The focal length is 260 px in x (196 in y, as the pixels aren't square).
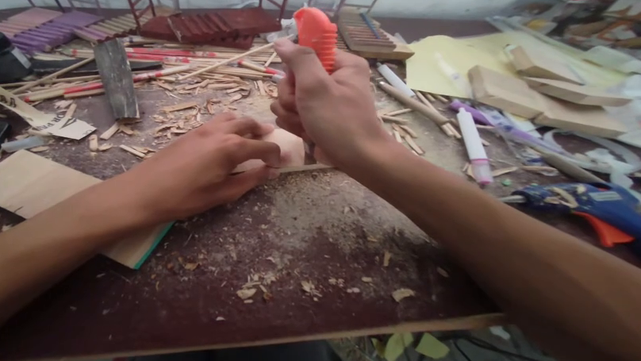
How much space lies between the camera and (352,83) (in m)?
0.168

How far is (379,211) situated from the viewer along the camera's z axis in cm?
26.7

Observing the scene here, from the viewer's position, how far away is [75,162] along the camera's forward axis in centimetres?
18.9

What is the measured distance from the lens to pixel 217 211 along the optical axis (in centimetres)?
21.7

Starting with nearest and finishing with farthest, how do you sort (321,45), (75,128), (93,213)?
(93,213)
(321,45)
(75,128)

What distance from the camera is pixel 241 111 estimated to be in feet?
0.919

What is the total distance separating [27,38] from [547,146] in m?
0.678

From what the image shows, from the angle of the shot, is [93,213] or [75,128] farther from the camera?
[75,128]

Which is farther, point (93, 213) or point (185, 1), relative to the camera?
point (185, 1)

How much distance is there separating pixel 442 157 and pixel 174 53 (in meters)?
0.379

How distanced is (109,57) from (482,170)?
0.446 m

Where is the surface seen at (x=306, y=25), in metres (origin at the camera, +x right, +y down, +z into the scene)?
(-0.006, -0.139, 0.158)

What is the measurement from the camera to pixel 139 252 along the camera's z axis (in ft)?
0.553

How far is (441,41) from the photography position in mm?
450

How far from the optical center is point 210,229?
20.8cm

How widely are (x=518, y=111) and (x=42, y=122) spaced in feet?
1.822

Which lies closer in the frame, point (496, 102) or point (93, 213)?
point (93, 213)

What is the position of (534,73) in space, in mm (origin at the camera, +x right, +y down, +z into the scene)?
(303, -213, 448)

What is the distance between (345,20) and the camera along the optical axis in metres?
0.399

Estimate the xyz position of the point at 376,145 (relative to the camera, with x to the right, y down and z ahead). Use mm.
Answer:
(33, -30, 176)

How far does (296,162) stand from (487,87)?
11.57 inches

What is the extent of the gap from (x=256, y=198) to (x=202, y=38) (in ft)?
0.984

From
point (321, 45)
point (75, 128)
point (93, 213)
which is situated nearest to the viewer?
point (93, 213)
